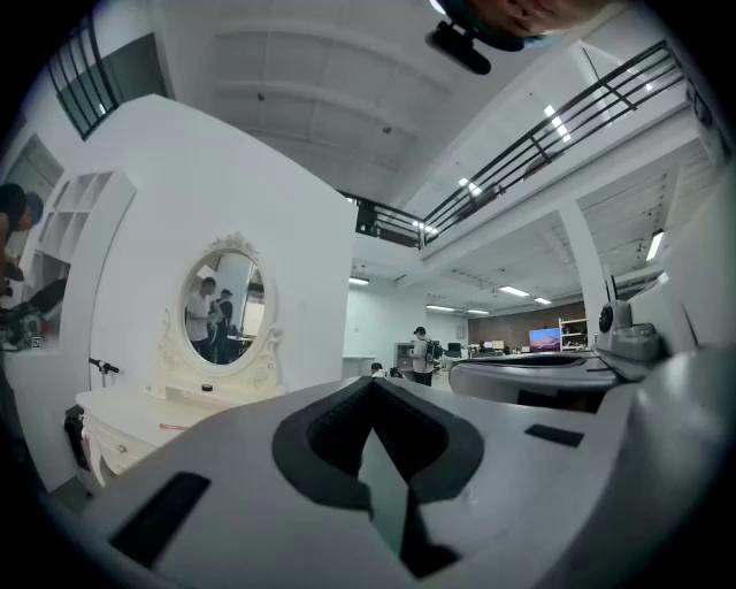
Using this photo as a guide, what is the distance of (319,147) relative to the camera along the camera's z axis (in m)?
3.542

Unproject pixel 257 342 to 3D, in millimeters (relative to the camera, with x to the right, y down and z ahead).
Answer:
(-520, 238, 703)

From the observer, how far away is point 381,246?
2924 mm

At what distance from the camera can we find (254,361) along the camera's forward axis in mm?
685

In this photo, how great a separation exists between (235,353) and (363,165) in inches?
196.36

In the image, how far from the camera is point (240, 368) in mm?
648

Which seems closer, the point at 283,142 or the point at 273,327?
the point at 273,327

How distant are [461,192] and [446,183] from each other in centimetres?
145.0

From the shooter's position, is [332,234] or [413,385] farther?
[332,234]

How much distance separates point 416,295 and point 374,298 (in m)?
1.226

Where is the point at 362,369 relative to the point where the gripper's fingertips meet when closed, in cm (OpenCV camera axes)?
(-14.8, 155.3, 322.9)

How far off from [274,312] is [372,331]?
3.036 metres

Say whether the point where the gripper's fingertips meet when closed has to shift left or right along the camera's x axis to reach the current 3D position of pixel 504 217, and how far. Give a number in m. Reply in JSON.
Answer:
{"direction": "right", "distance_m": 1.643}

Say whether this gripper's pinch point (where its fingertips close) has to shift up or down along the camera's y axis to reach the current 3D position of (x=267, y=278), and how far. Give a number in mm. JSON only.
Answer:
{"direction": "up", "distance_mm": 112}

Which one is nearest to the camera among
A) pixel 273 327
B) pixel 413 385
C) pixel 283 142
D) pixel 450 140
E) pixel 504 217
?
pixel 413 385

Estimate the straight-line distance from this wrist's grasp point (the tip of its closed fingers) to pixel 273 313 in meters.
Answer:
0.797

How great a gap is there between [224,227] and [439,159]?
156.13 inches

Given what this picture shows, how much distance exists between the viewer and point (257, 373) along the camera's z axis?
67.5 centimetres

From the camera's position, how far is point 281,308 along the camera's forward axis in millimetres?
795

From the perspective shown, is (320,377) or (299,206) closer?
(320,377)

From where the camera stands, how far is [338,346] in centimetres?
90.2

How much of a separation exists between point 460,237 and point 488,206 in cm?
61.5

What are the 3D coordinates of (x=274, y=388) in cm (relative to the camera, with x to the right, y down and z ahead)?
(-44.5, 45.5, 68.7)

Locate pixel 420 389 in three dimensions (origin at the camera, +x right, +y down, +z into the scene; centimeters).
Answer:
(2.8, 5.6, 8.8)

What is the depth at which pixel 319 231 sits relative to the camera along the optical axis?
0.969 meters

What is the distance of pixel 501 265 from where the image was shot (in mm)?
2770

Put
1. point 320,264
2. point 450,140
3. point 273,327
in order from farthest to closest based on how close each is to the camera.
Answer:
point 450,140 > point 320,264 > point 273,327
